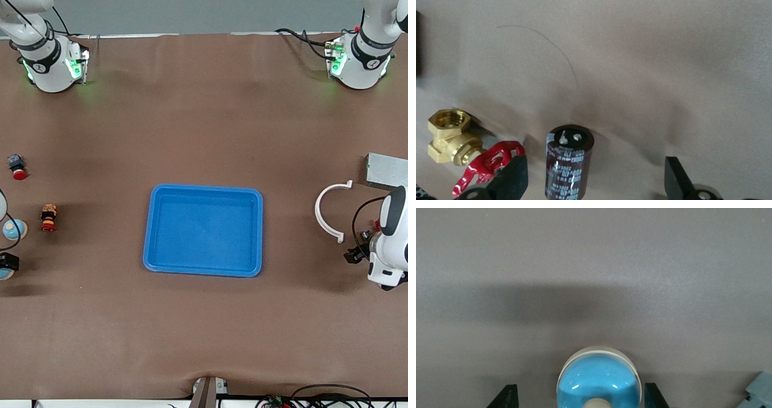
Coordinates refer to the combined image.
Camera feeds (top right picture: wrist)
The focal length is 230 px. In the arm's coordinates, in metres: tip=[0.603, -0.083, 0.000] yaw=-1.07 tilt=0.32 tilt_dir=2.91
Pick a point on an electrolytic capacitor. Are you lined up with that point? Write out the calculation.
Electrolytic capacitor: pixel (569, 172)
Spot straight below the gripper: (598, 163)
Offset right in the picture ≈ -0.011 m
Offset up in the picture ≈ 0.014 m, after correcting for the viewing angle (in raw pixels, the point is below the landing spot)
Picture right, in the arm's axes = (cos(yaw), sin(yaw)) = (cos(-1.07), sin(-1.07)) = (0.480, -0.877)
Picture up, in the arm's axes = (-sin(yaw), cos(yaw)) = (0.877, 0.480)
Move = offset right × picture right + offset up × picture up = -0.011 × (0.480, -0.877) + 0.014 × (0.877, 0.480) = (0.007, 0.016) m
New position = tip + move = (0.603, -0.083) + (0.007, 0.016) = (0.610, -0.067) m
Distance to move = √(0.007² + 0.016²) = 0.017 m
Lined up (within 0.02 m)? 0.017 < 0.02, so yes
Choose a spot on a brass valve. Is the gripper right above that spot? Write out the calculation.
Brass valve: pixel (468, 153)
Spot straight below the gripper: (598, 163)
Offset right in the picture ≈ -0.091 m
Offset up in the picture ≈ 0.011 m
Picture right, in the arm's axes = (cos(yaw), sin(yaw)) = (cos(-1.07), sin(-1.07)) = (0.480, -0.877)
Picture up, in the arm's axes = (-sin(yaw), cos(yaw)) = (0.877, 0.480)
Move = offset right × picture right + offset up × picture up = -0.091 × (0.480, -0.877) + 0.011 × (0.877, 0.480) = (-0.034, 0.085) m
New position = tip + move = (0.603, -0.083) + (-0.034, 0.085) = (0.569, 0.002) m
Distance to move = √((-0.034)² + 0.085²) = 0.092 m
Lined up (within 0.02 m)? 0.092 ≥ 0.02, so no
